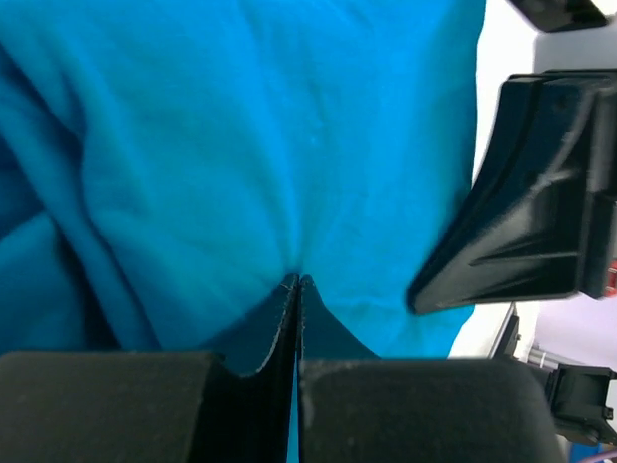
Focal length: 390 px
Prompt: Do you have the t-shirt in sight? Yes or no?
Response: Yes

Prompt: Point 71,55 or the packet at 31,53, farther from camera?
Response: Not in frame

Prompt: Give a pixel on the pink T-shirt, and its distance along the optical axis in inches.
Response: Not in this picture

